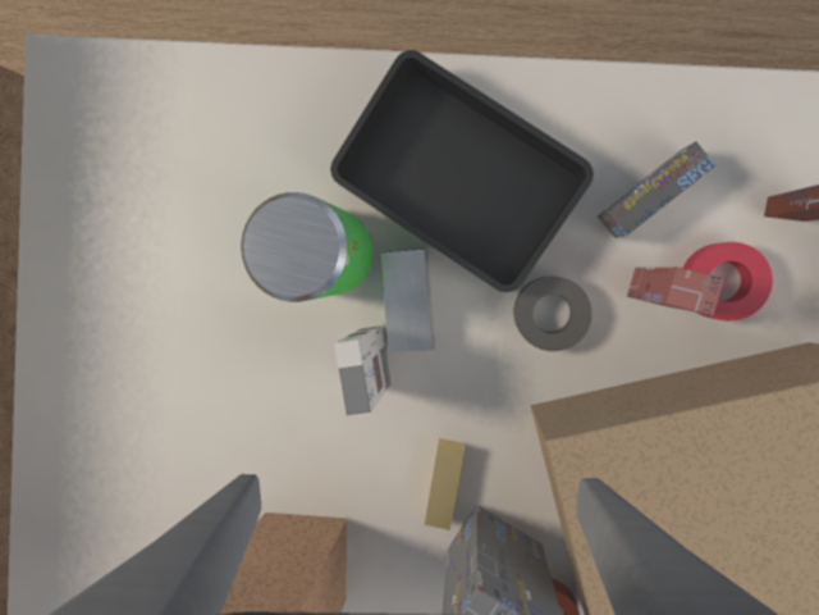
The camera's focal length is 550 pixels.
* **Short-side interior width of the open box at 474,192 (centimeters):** 10.6 cm
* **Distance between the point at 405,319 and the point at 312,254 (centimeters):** 11.1 cm
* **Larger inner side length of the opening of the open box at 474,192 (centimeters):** 16.4 cm
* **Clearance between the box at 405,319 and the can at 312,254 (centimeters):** 0.9 cm
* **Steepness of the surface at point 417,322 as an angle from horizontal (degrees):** 0 deg
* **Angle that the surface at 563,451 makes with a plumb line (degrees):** 90 deg
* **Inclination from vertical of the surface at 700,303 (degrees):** 89 deg
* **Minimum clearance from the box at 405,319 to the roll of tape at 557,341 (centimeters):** 6.8 cm
